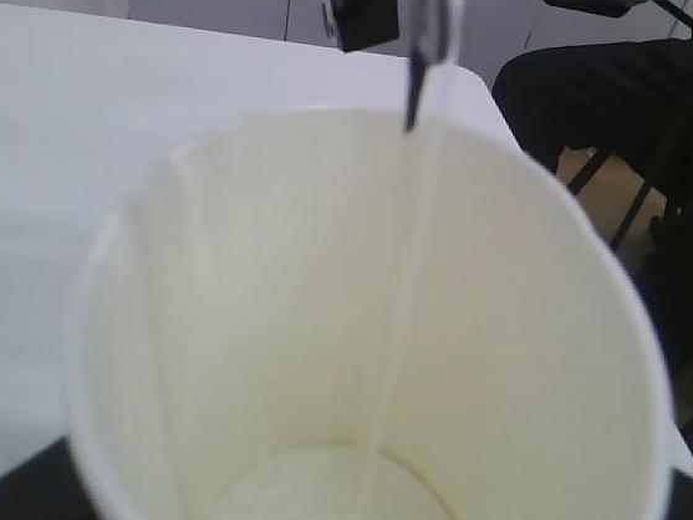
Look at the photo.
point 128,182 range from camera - 0.30 metres
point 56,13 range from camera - 0.44 metres
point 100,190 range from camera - 0.29 metres
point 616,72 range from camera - 1.03 metres
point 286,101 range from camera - 0.40 metres
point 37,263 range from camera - 0.25 metres
